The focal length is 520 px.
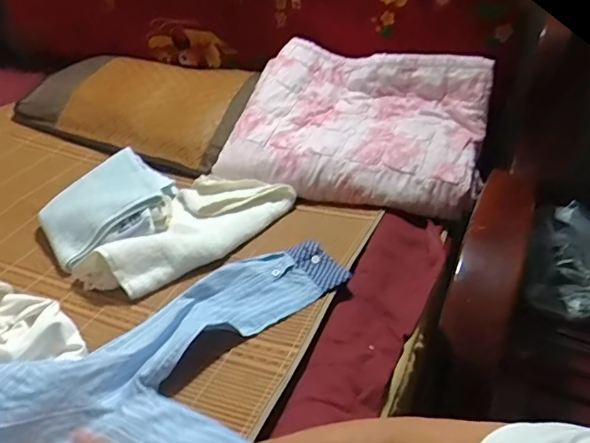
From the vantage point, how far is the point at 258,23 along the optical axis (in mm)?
1121

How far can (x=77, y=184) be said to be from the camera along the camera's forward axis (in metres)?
0.871

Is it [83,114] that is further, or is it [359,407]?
[83,114]

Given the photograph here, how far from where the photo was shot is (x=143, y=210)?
2.626ft

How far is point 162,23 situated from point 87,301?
0.784 meters

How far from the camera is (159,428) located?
0.536m

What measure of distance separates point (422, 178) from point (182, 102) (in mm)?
554

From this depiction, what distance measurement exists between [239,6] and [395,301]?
2.533 ft

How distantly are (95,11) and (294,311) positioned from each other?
1032 mm

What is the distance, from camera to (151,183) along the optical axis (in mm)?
846

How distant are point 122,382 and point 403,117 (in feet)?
2.138

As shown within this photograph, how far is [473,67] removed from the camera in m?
0.945

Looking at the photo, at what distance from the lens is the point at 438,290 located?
730mm

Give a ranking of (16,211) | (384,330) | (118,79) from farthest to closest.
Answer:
1. (118,79)
2. (16,211)
3. (384,330)

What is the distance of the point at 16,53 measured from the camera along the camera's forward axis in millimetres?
1582

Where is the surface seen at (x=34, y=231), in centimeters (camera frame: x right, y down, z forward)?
(-43.6, 1.7, 87.4)

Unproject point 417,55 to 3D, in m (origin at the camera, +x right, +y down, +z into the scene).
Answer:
(0.225, -0.305, 0.960)

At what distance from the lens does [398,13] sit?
101.3 centimetres

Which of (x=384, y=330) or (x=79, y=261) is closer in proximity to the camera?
(x=384, y=330)

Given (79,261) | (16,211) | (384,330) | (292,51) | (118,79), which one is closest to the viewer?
(384,330)

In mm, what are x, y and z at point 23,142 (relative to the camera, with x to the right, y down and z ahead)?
(-580, -169, 1117)

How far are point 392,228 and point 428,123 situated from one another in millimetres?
236

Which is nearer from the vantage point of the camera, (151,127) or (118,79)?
(151,127)
